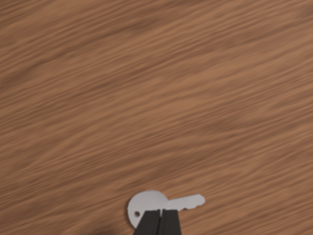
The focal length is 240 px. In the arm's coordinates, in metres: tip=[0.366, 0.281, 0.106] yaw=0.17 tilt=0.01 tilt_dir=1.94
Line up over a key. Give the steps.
Key: at (159, 202)
Where the gripper would land: (165, 201)
Gap right in the picture: about -0.003 m
Gap up in the picture: about 0.000 m
Picture right, in the arm's axes = (cos(yaw), sin(yaw)) = (cos(0.17), sin(0.17)) = (0.986, 0.169)
Picture up, in the arm's axes = (-sin(yaw), cos(yaw)) = (-0.169, 0.986)
Move = gap right * picture right + gap up * picture up = -0.003 * (0.986, 0.169) + 0.000 * (-0.169, 0.986) = (-0.003, -0.001) m
New position = tip + move = (0.366, 0.281) + (-0.003, -0.001) = (0.363, 0.280) m
Length of the move = sqrt((-0.003)^2 + (-0.001)^2) = 0.003 m
Lined up already (within 0.02 m)? 0.003 < 0.02, so yes
